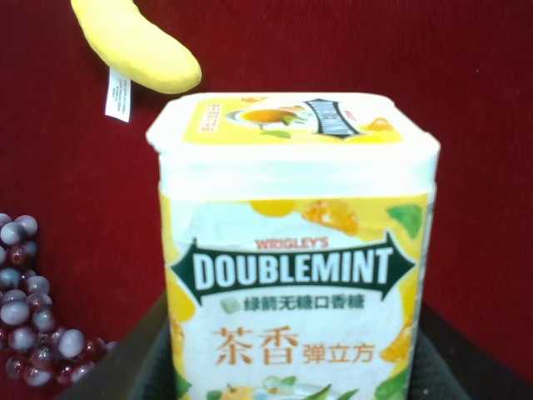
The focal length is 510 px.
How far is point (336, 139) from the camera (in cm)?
7.5
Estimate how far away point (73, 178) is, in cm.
42.5
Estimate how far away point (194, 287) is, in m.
0.075
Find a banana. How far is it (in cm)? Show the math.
Pixel: (127, 41)
Opposite edges: (112, 66), (151, 22)
Apparent span = √((151 - 112)² + (66 - 22)²) = 59 px
True span ≈ 4.4 cm
Distance = focal length · true span / apparent span = 510 · 4.4 / 59 = 38.0 cm
